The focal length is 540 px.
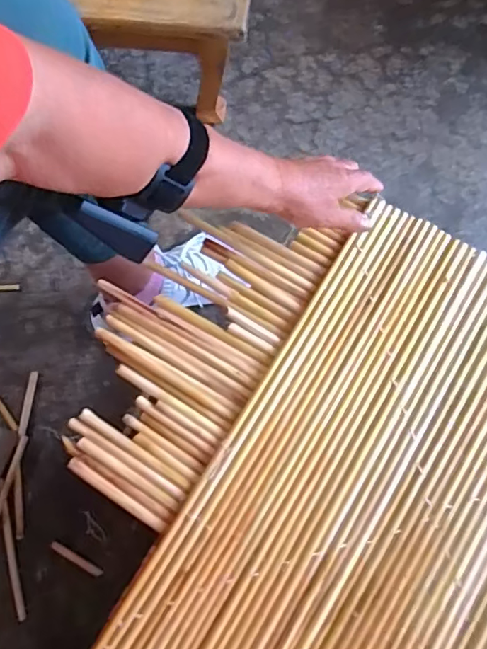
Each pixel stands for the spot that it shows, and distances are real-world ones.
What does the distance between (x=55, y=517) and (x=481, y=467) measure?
508mm

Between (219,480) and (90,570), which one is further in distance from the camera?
(90,570)

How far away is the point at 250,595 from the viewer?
45.5cm

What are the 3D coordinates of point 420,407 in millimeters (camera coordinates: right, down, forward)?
(152, 69, 498)

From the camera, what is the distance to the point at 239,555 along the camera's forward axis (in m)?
0.462

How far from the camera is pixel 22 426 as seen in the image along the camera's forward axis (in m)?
0.716

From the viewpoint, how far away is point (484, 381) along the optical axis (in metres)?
0.507

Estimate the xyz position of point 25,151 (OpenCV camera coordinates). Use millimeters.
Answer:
(-125, -99, 286)

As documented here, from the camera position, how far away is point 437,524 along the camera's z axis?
47.1cm

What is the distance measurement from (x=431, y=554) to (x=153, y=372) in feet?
0.892

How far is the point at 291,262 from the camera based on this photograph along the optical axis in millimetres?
525

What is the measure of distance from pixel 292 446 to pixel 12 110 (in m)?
0.352

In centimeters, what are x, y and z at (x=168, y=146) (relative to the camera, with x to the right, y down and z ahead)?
(-5.1, -11.9, 34.2)

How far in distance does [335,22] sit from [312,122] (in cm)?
22.9

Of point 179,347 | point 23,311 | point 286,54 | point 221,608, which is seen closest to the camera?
point 221,608

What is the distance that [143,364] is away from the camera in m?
0.505

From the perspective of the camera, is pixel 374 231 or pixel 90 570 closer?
pixel 374 231

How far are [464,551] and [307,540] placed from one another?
12.3cm

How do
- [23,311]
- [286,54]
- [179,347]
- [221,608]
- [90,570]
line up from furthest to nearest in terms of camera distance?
[286,54]
[23,311]
[90,570]
[179,347]
[221,608]

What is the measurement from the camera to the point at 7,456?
0.706 meters

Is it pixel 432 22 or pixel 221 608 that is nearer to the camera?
pixel 221 608

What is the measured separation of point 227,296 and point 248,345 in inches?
2.11

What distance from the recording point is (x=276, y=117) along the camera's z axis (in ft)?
2.746
